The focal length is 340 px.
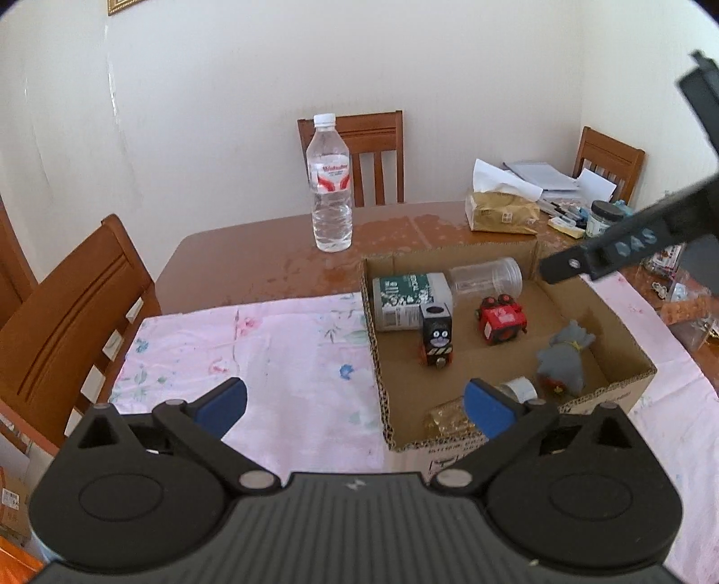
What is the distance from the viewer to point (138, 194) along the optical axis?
3.705ft

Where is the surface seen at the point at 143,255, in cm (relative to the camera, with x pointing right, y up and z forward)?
(-96.1, 21.0, 129.0)

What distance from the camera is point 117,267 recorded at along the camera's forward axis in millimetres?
461

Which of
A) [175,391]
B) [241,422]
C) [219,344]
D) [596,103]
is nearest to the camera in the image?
[241,422]

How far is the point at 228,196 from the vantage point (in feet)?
3.994

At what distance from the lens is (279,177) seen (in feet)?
3.962

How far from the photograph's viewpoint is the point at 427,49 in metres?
0.973

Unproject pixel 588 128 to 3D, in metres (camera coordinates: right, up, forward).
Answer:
(1.048, 0.785, 1.087)

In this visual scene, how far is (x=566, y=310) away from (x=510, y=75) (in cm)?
123.3

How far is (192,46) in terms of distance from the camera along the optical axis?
2.765 ft

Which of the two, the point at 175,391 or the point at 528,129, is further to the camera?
the point at 528,129

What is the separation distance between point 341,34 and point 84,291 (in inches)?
44.70

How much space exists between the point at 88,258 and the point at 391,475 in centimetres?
56.3

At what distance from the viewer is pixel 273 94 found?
1.018 meters

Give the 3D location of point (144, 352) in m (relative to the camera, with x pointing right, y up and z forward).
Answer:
(-0.276, -0.066, 0.371)

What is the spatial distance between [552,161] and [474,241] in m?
1.182

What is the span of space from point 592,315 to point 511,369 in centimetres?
11.5

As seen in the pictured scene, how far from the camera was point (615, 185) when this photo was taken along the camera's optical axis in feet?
3.256

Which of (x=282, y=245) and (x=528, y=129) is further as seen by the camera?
(x=528, y=129)

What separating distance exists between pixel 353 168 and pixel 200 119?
0.623 metres

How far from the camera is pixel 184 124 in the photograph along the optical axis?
3.327ft

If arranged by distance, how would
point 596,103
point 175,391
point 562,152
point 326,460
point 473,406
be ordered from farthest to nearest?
point 562,152
point 596,103
point 175,391
point 326,460
point 473,406

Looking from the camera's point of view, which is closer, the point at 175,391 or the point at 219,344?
the point at 175,391
